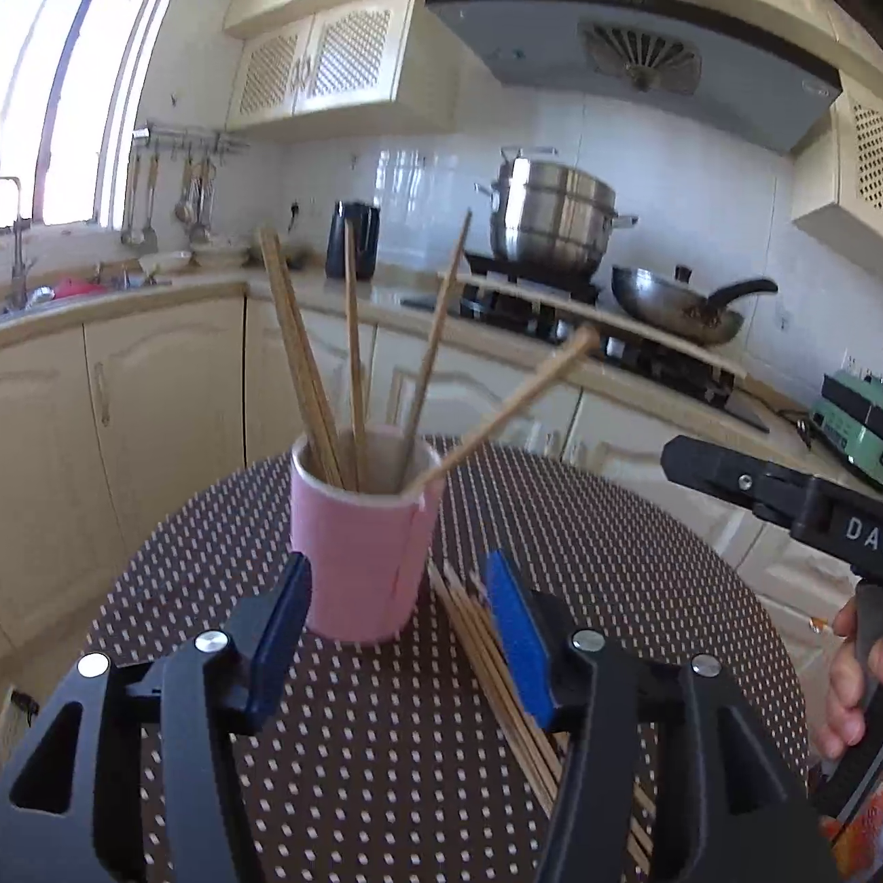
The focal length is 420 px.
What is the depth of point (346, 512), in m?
0.197
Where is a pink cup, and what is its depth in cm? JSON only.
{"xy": [365, 544], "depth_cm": 20.5}
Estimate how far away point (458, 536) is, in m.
0.351
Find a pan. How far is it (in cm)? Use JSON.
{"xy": [659, 301], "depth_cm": 64.4}
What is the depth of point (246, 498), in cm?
35.1
